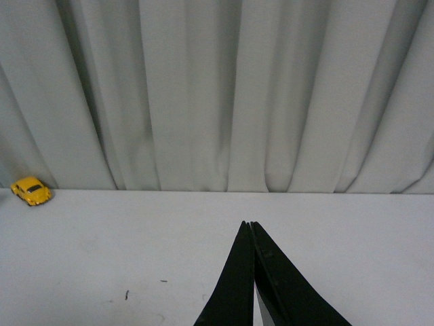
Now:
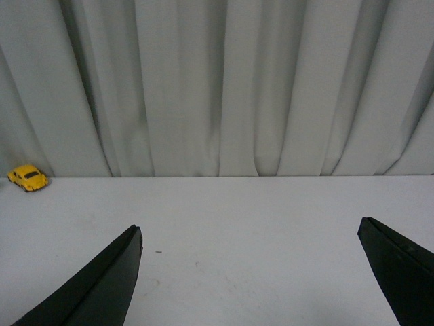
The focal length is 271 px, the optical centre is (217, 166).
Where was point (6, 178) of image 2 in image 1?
[9, 189]
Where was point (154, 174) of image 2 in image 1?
[160, 188]
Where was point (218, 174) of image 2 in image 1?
[226, 190]
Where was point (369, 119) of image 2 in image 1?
[392, 138]
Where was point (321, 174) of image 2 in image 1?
[334, 191]
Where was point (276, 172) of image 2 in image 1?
[287, 188]
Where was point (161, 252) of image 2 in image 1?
[166, 281]
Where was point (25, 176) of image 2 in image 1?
[28, 190]
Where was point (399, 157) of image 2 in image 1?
[420, 176]
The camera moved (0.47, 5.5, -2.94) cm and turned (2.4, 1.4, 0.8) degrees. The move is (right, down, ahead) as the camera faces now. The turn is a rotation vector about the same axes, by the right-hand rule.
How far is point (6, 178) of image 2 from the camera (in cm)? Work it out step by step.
Same point in image 1: (9, 189)
Lens distortion: small
With the camera's turn undone = (9, 189) rotated by (-2.4, -1.4, -0.8) degrees = (-2, 204)
Shift in y = 204 − 178 = 26 px
Pixels from centre = 204 − 166 = 38 px
Depth = (focal length × move down − pixels from centre × move ahead) ÷ shift = (271 × 5.5 − 38 × (-2.94)) ÷ 26 = (1490.5 − (-111.72)) ÷ 26 = 1602.22 ÷ 26 = 61.6 cm
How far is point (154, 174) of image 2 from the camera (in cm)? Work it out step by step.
Same point in image 1: (160, 188)
Lens distortion: small
With the camera's turn undone = (160, 188) rotated by (-2.4, -1.4, -0.8) degrees = (153, 200)
Shift in y = 200 − 174 = 26 px
Pixels from centre = 200 − 166 = 34 px
Depth = (focal length × move down − pixels from centre × move ahead) ÷ shift = (271 × 5.5 − 34 × (-2.94)) ÷ 26 = (1490.5 − (-99.96)) ÷ 26 = 1590.46 ÷ 26 = 61.2 cm
